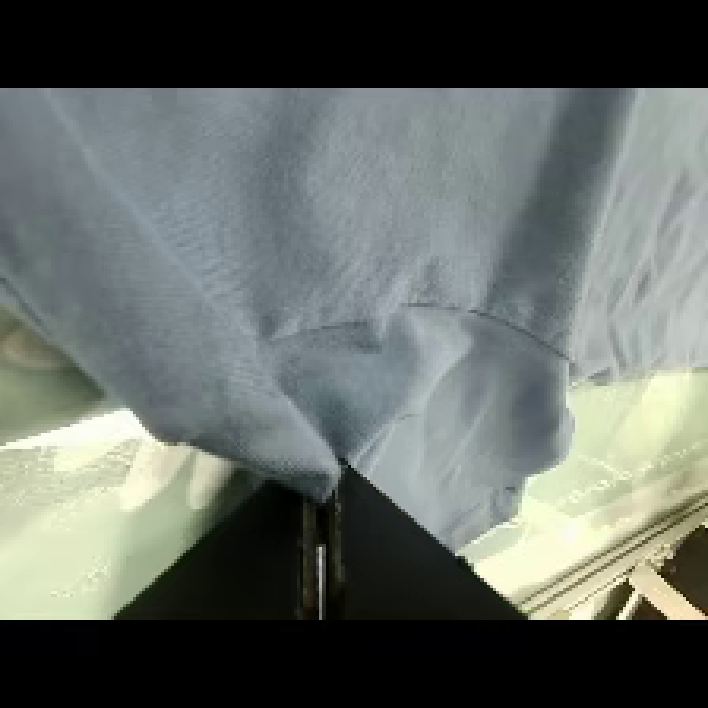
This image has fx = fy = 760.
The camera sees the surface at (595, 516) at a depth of 44.1 centimeters.
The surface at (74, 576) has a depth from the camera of 16.9 centimeters.
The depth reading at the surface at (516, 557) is 37.7 centimeters.
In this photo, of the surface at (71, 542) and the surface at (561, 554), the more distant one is the surface at (561, 554).
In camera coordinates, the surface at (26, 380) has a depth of 13.5 centimeters.
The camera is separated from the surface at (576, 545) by 44.3 centimeters.
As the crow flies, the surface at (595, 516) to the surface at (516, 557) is 8.9 centimeters.
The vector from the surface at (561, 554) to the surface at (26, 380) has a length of 36.3 centimeters.
